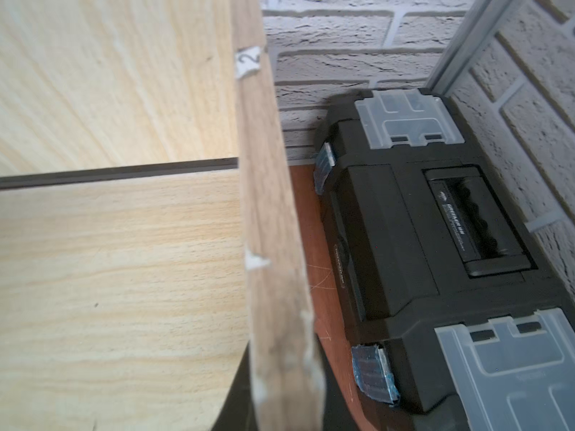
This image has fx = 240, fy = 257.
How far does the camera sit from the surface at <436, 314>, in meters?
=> Approximately 0.221 m.
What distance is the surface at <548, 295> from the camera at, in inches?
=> The surface at <548, 295> sits about 9.2 in away.
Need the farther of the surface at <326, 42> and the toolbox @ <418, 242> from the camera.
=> the surface at <326, 42>
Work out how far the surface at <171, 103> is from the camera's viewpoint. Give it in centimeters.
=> It's roughly 11.9 cm from the lens.
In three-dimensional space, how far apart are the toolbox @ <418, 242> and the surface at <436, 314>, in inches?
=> The distance is about 2.6 in.
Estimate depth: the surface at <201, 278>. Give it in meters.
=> Around 0.146 m.
